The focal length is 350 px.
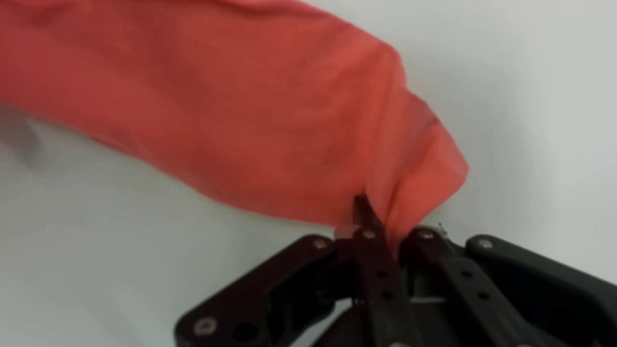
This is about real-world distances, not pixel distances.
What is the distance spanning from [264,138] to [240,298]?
8.3 cm

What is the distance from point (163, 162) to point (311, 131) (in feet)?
0.230

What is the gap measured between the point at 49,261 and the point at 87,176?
6.7cm

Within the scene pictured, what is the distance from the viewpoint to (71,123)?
15.9 centimetres

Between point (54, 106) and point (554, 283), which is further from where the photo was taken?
point (54, 106)

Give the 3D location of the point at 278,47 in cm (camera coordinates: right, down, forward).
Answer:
(-1.3, -5.4, 15.1)

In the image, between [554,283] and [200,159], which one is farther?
[200,159]

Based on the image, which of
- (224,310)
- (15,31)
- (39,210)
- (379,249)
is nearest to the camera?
(224,310)

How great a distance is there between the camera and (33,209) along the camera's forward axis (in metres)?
0.189

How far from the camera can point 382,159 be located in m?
0.144

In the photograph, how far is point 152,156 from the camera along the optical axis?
6.41 inches

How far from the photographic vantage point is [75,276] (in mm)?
208

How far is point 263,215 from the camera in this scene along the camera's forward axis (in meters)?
0.183

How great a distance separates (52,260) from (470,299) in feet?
0.725

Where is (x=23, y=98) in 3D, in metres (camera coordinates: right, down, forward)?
(-0.126, -0.033, 0.156)

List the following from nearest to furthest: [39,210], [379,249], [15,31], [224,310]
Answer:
1. [224,310]
2. [379,249]
3. [15,31]
4. [39,210]

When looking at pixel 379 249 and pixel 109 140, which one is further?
pixel 109 140

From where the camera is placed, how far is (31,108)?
6.20 inches

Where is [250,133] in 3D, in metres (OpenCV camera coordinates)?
(-0.027, -0.018, 0.161)

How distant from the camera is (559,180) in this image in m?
0.174

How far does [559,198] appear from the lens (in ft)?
0.585

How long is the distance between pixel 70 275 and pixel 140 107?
0.397 feet

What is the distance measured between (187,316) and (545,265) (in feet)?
0.343
